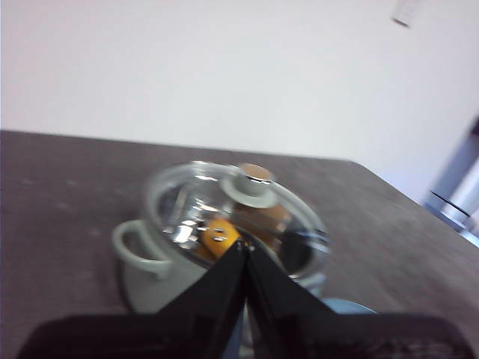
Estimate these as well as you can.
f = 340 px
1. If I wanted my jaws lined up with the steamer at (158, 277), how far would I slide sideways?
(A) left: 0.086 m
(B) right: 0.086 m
(A) left: 0.086 m
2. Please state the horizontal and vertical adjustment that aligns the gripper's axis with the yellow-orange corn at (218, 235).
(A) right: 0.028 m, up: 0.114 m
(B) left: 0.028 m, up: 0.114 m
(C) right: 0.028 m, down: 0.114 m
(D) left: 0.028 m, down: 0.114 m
(D) left: 0.028 m, down: 0.114 m
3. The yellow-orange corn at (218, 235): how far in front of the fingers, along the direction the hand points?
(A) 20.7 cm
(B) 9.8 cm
(A) 20.7 cm
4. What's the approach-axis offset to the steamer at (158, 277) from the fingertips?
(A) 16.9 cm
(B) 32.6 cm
(A) 16.9 cm
